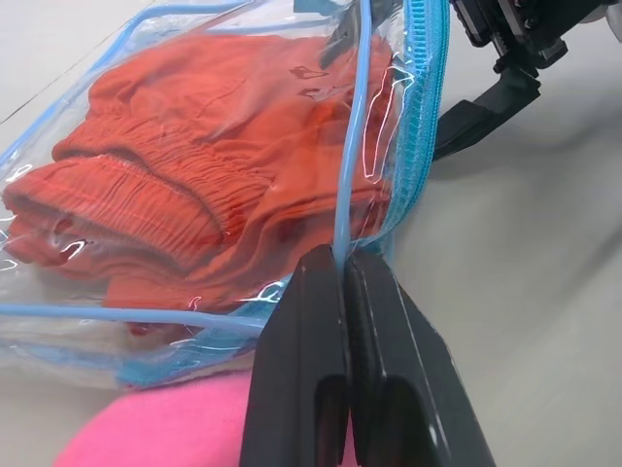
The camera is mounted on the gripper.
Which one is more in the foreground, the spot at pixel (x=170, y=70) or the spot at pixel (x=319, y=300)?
The spot at pixel (x=319, y=300)

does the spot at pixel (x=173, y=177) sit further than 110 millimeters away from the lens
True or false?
True

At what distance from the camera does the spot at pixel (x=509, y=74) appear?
191 millimeters

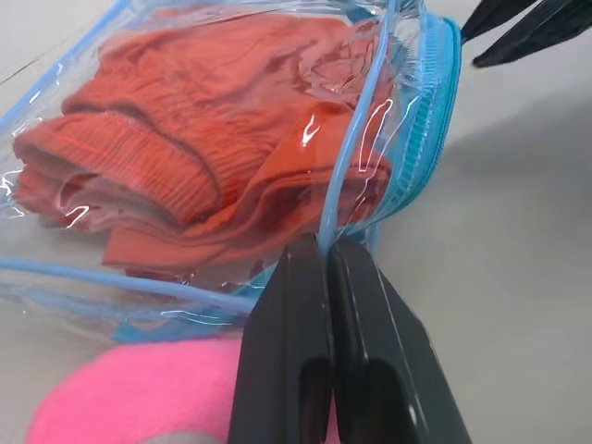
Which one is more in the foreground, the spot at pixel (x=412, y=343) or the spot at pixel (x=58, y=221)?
The spot at pixel (x=412, y=343)

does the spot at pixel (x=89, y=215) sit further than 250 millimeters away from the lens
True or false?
False

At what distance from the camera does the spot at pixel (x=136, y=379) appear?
89 millimeters

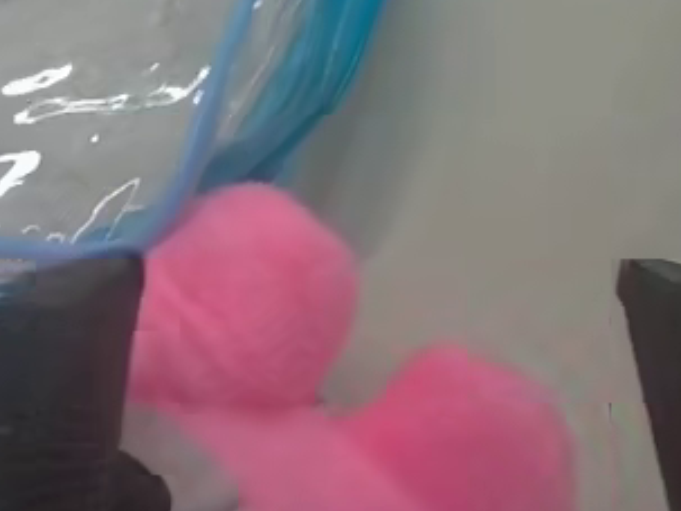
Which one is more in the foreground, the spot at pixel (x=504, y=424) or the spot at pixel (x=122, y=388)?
The spot at pixel (x=122, y=388)

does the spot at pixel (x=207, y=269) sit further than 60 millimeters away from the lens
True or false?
True

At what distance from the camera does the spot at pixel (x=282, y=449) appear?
120 millimeters

